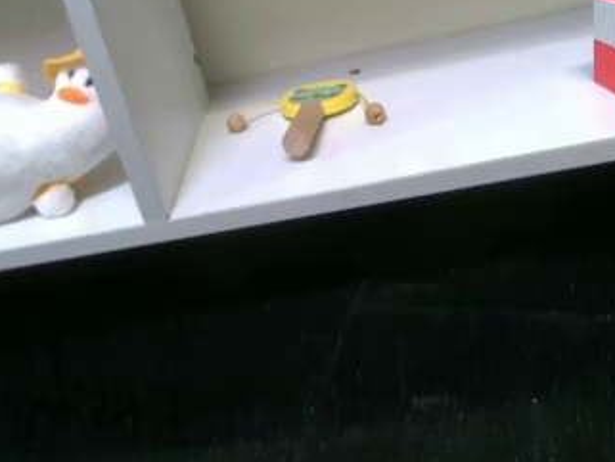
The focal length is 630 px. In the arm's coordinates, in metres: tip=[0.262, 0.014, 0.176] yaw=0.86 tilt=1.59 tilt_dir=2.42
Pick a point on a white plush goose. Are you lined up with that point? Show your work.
White plush goose: at (12, 152)
Where the gripper would land if lowered straight down: below the picture
Offset right in the picture: about -0.154 m
Offset up in the picture: about 0.230 m
Picture right, in the arm's axes = (cos(yaw), sin(yaw)) = (cos(0.86), sin(0.86)) = (0.652, 0.758)
Picture up, in the arm's axes = (-sin(yaw), cos(yaw)) = (-0.758, 0.652)
Move = offset right * picture right + offset up * picture up = -0.154 * (0.652, 0.758) + 0.230 * (-0.758, 0.652) = (-0.275, 0.033) m
Target = tip + move = (0.262, 0.014) + (-0.275, 0.033) = (-0.013, 0.047) m
Length of the move = sqrt((-0.275)^2 + 0.033^2) = 0.277 m
Lined up (within 0.02 m)? 0.277 >= 0.02, so no
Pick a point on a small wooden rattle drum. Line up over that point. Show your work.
Small wooden rattle drum: at (311, 114)
Where the gripper would land if lowered straight down: below the picture
Offset right in the picture: about 0.004 m
Offset up in the picture: about 0.277 m
Picture right, in the arm's axes = (cos(yaw), sin(yaw)) = (cos(0.86), sin(0.86)) = (0.652, 0.758)
Picture up, in the arm's axes = (-sin(yaw), cos(yaw)) = (-0.758, 0.652)
Move = offset right * picture right + offset up * picture up = 0.004 * (0.652, 0.758) + 0.277 * (-0.758, 0.652) = (-0.207, 0.184) m
Target = tip + move = (0.262, 0.014) + (-0.207, 0.184) = (0.055, 0.198) m
Length of the move = sqrt((-0.207)^2 + 0.184^2) = 0.277 m
Lined up already (within 0.02 m)? 0.277 >= 0.02, so no
